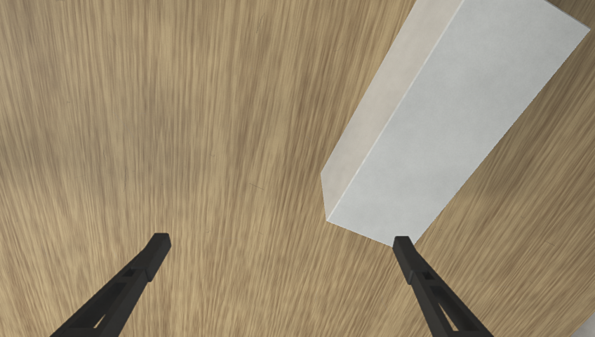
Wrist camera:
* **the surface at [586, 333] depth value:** 504 millimeters
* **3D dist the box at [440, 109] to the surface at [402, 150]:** 31 millimeters
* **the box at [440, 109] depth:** 160 millimeters
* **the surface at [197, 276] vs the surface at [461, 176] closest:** the surface at [461, 176]
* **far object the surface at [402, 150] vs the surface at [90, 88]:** the surface at [90, 88]
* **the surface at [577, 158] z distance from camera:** 252 millimeters
